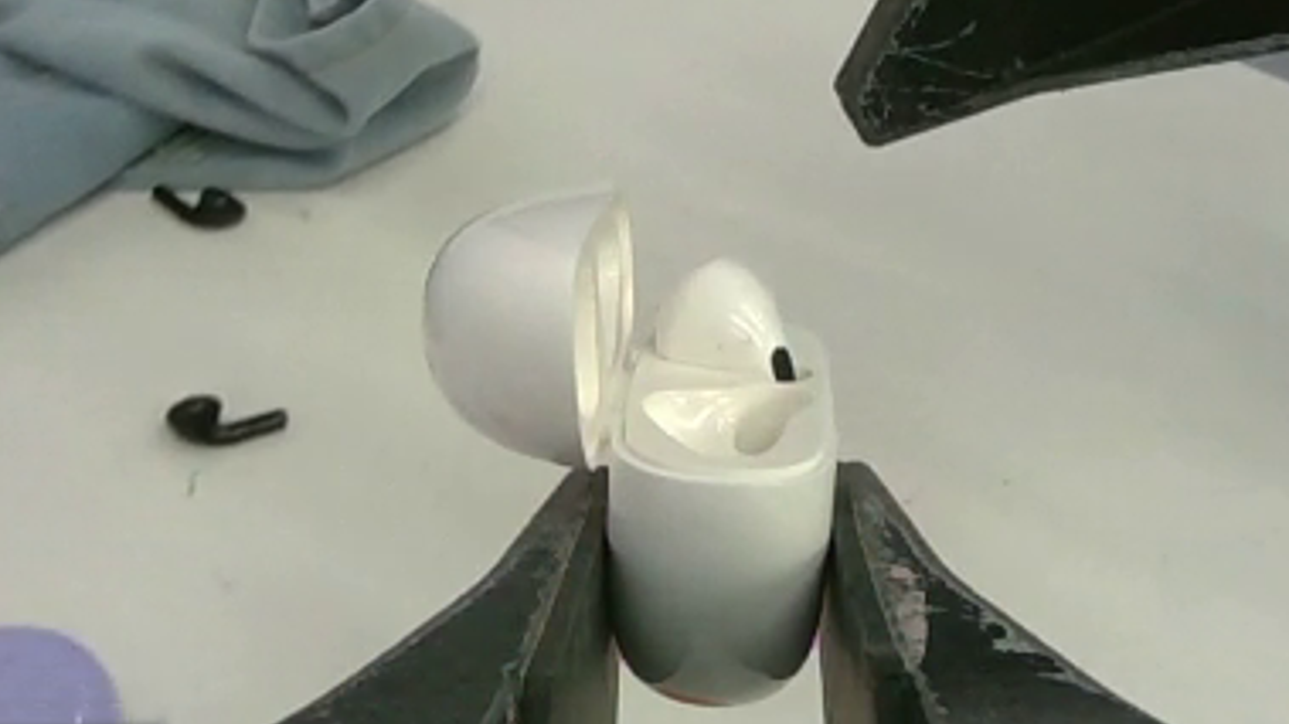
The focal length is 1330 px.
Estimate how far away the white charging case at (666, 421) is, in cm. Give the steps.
Real size ≈ 4.8 cm
Edge pixels: (521, 206), (812, 637)
Size in pixels = √((812 − 521)² + (637 − 206)²) = 520 px
Depth = focal length × real size ÷ size in pixels = 1330 × 4.8 ÷ 520 = 12.3 cm
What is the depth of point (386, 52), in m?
0.43
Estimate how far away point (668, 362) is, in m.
0.13
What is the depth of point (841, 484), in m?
0.14
